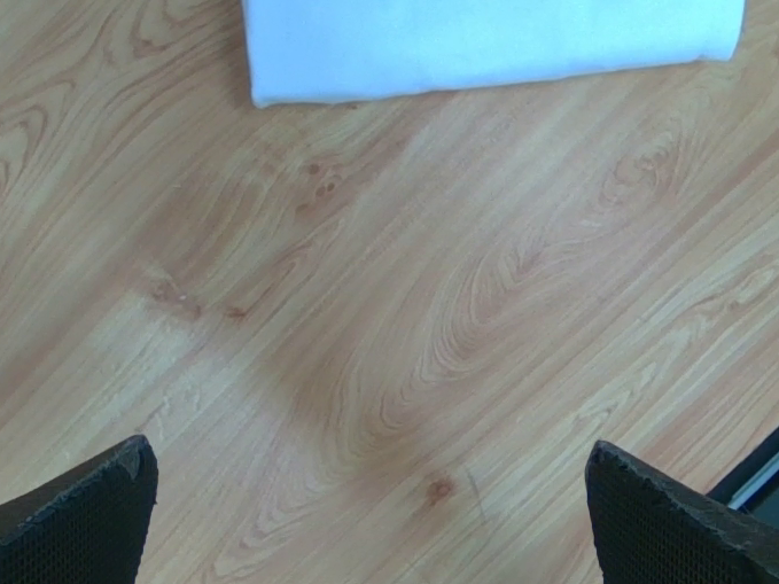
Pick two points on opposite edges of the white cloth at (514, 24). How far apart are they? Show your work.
Real size ≈ 22.7 cm
Edges: (246, 24), (740, 24)
Apparent size = 740 − 246 = 494 px
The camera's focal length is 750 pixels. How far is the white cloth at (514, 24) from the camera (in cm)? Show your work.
Distance = focal length × real size ÷ apparent size = 750 × 22.7 ÷ 494 = 34.5 cm
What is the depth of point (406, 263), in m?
0.370
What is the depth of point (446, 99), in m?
0.356
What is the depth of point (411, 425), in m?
0.389
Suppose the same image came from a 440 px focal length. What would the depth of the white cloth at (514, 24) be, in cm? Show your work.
Distance = focal length × real size ÷ apparent size = 440 × 22.7 ÷ 494 = 20.2 cm
